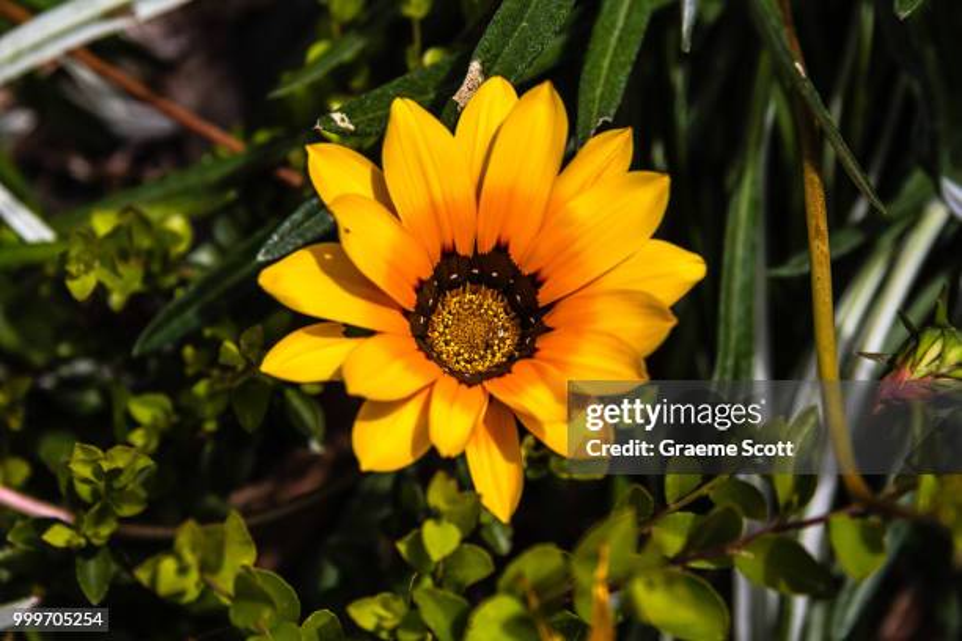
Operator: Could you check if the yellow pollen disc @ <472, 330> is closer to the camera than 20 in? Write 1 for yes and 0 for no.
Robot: 1
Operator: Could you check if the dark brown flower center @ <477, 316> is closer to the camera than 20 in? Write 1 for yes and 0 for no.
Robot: 1
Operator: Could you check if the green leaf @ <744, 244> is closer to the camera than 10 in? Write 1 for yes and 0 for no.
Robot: 0
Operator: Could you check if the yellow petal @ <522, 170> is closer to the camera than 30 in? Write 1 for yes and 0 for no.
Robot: 1
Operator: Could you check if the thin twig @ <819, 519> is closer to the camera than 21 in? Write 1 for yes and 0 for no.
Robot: 1
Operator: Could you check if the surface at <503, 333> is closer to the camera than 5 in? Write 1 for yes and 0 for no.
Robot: 0
